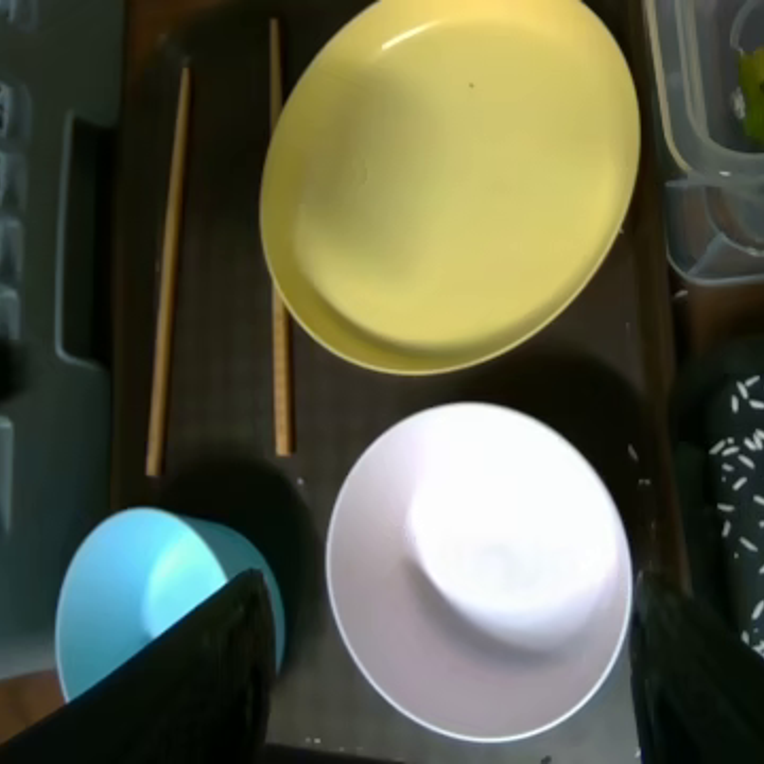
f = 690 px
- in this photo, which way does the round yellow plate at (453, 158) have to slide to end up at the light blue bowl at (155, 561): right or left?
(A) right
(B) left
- (B)
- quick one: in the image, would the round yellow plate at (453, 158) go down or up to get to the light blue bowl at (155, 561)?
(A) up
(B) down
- (B)
